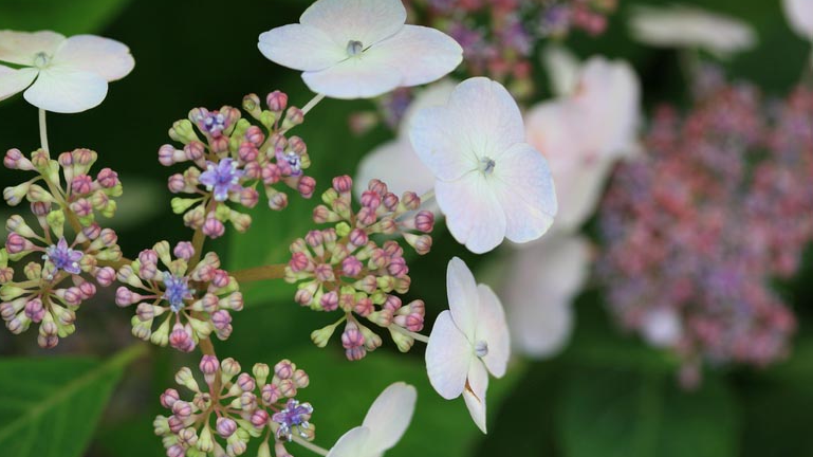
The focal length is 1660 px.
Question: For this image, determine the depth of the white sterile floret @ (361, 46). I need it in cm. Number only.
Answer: 22.8

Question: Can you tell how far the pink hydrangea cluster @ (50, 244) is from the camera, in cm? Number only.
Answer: 22.2

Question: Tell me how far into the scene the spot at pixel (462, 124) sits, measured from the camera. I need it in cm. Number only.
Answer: 22.5

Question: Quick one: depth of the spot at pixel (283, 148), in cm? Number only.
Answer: 22.2

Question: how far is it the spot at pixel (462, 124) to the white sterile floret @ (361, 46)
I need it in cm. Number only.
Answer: 1.8

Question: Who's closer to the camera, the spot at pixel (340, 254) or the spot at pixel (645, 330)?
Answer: spot at pixel (340, 254)

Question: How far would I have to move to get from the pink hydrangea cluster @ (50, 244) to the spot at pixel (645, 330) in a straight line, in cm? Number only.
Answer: 14.6

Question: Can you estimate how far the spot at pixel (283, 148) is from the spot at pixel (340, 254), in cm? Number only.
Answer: 1.6

